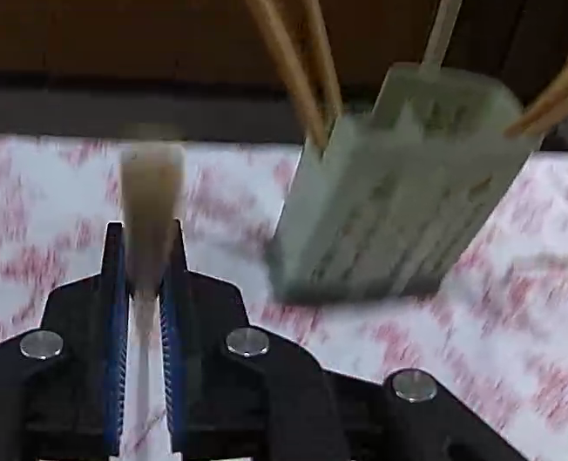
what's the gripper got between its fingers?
a pale stick-like object with a thicker end
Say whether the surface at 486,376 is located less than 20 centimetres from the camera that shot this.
Nope
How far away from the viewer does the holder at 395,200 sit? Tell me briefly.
Relative to the camera, the holder at 395,200 sits at a depth of 29.8 centimetres.
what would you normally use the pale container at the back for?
it's normally used to keep sticks or utensils standing together.
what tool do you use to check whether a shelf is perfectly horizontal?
a spirit level
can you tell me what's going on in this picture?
a black gripper holds a blurry light-coloured stick-like object over a pink and white patterned surface, with a tilted pale container of sticks nearby.
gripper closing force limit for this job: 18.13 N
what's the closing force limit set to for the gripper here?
the closing force limit is set to 18.13 N.
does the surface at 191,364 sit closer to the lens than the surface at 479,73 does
Yep
